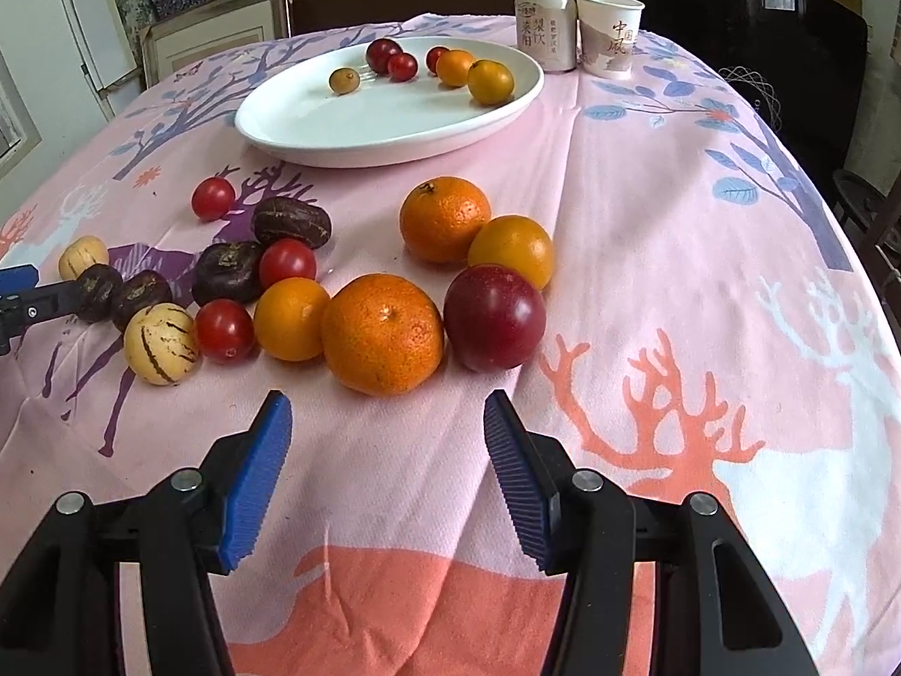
**Width across the dark red plum, please.**
0.038 m

**How much distance lies between the drink can seen at (547, 27) and the paper cup seen at (608, 34), point to point?**
0.061 m

